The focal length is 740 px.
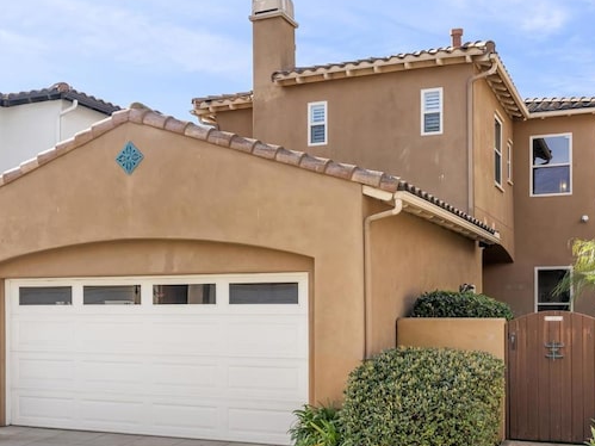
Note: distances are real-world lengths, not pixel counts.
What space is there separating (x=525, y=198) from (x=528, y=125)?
71.3 inches

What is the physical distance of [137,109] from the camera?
1041 centimetres

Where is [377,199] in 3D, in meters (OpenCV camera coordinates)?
(1.02, -0.30, 9.40)

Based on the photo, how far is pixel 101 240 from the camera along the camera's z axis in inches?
417

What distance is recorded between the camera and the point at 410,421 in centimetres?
760

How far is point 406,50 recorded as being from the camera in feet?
47.7

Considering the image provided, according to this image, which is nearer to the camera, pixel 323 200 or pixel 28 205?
pixel 323 200

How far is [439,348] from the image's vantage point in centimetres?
927

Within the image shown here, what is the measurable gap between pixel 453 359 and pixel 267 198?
3085 millimetres

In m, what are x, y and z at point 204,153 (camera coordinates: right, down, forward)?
(-1.26, -0.95, 9.96)

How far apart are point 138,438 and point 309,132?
751 cm

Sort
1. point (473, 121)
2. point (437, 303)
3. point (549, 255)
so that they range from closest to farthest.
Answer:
point (437, 303) < point (473, 121) < point (549, 255)

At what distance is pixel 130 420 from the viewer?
1078cm

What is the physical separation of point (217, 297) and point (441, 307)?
10.7 feet

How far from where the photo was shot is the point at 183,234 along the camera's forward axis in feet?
33.0

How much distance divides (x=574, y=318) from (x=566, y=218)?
894cm

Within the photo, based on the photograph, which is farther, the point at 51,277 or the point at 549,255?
the point at 549,255

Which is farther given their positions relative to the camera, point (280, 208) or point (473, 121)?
point (473, 121)

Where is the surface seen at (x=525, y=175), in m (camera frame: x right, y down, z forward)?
(5.68, -1.17, 18.26)

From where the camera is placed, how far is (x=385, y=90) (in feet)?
48.4

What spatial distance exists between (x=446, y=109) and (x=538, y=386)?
639cm

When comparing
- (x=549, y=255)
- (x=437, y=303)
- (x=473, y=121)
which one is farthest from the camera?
(x=549, y=255)

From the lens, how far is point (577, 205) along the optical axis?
58.2ft
